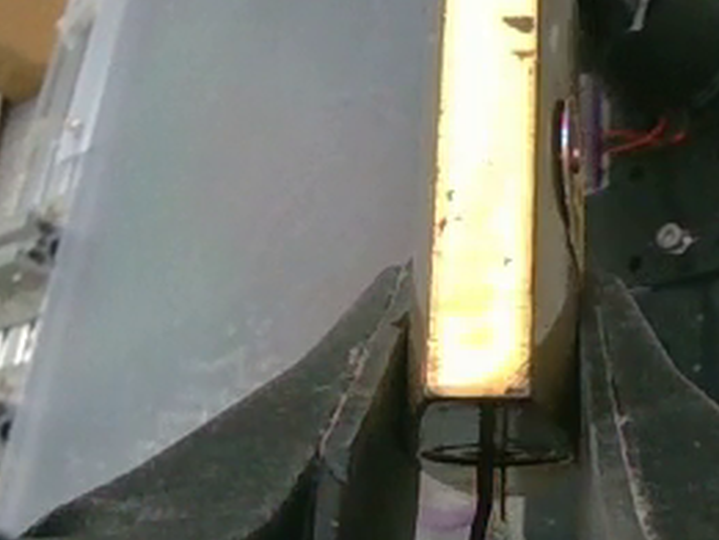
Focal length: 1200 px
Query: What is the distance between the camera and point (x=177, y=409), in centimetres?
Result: ~65.3 cm
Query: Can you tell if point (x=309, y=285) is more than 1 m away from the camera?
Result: nope
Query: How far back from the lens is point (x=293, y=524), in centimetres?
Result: ~8.0 cm
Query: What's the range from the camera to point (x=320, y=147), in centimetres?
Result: ~65.1 cm
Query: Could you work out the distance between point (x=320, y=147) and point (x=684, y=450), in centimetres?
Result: ~57.0 cm
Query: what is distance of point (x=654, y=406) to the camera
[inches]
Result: ~3.8 in
